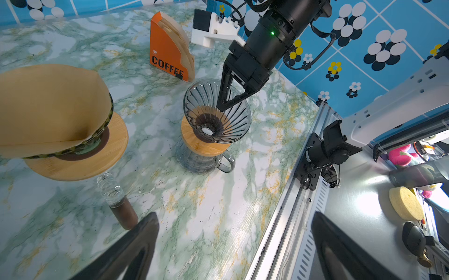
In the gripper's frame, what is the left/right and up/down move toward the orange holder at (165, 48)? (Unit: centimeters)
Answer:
left 17.0 centimeters; up 8.1 centimeters
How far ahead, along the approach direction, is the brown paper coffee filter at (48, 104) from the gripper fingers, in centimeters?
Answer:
approx. 10.5 centimeters
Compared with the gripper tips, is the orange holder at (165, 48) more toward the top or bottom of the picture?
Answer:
top
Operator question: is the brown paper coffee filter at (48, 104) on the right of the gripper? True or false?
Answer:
false
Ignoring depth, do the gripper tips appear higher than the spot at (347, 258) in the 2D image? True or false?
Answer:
true
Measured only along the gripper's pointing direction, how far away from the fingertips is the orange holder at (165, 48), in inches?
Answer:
approx. 15.1 inches
